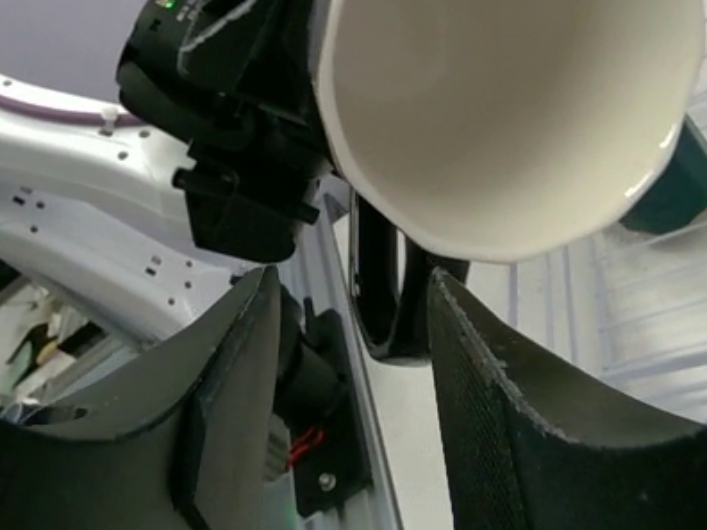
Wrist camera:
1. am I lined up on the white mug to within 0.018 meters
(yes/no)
no
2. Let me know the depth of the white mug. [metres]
approximately 0.180 meters
